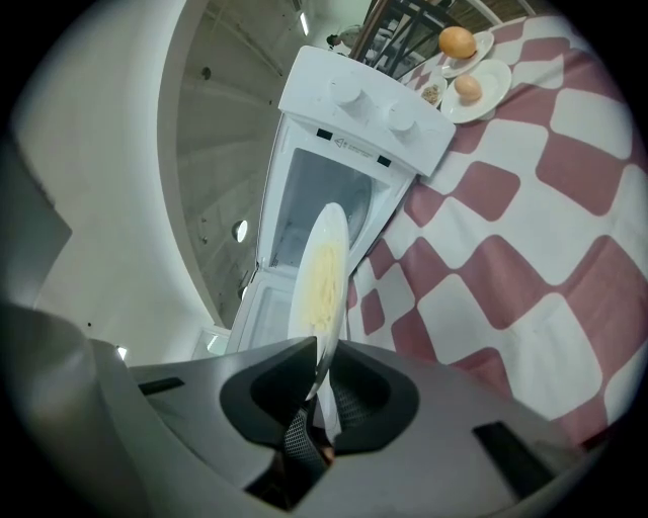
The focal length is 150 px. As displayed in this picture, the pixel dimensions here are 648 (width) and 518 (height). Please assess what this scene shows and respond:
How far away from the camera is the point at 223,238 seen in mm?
3567

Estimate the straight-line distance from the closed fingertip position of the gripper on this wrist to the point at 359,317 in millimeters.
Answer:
235

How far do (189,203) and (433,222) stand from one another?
356.6 centimetres

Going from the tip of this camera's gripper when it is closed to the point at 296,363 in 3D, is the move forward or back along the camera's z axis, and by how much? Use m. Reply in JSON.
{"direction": "back", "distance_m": 0.029}

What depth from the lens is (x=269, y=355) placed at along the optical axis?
69 millimetres

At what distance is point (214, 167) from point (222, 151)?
430 millimetres

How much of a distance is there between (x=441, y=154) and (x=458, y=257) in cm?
15.5

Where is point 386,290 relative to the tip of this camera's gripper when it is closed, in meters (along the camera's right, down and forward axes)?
(0.118, 0.002, 0.150)

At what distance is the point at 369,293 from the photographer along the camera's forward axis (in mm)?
305

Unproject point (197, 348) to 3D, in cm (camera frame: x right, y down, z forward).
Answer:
(-236.7, 167.3, 215.0)

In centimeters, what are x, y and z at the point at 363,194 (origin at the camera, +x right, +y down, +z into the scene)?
(9.6, -15.6, 34.1)

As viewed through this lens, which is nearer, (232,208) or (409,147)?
(409,147)

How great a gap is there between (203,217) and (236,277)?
221.3cm

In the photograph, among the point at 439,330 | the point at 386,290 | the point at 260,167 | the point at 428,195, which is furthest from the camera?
the point at 260,167

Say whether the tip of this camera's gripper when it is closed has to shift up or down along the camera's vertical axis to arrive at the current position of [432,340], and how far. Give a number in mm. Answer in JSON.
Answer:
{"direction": "down", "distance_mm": 41}

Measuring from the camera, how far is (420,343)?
6.23 inches

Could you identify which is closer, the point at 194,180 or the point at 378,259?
the point at 378,259

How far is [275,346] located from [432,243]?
0.218m

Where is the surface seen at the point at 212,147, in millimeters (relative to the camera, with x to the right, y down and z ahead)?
(-2248, -2280, 2250)

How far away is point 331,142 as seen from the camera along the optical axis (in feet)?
0.629

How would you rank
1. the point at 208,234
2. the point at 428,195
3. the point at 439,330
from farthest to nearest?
1. the point at 208,234
2. the point at 428,195
3. the point at 439,330

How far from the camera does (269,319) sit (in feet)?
0.973

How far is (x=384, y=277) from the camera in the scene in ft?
0.891

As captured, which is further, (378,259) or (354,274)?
(354,274)

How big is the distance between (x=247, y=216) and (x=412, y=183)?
16.814ft

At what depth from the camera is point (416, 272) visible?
201 mm

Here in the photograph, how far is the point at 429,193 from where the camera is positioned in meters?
0.202
